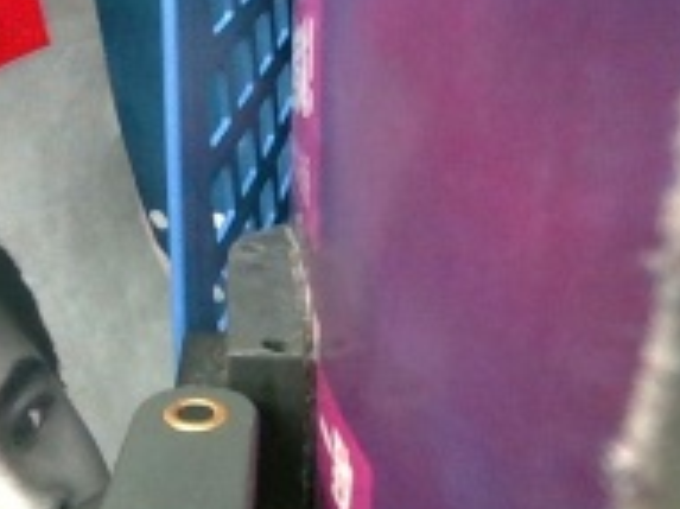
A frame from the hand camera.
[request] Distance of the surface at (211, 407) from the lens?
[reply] ~8.2 cm.
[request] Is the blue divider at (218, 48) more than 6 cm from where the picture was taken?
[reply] Yes.
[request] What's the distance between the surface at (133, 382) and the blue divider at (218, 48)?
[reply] ~12.3 cm.
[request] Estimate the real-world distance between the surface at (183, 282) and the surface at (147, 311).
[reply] ~11.8 cm.
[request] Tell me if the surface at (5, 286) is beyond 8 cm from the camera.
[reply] Yes.
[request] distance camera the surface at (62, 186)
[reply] ~19.4 cm.
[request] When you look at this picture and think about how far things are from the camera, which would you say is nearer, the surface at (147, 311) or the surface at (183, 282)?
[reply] The surface at (183, 282).
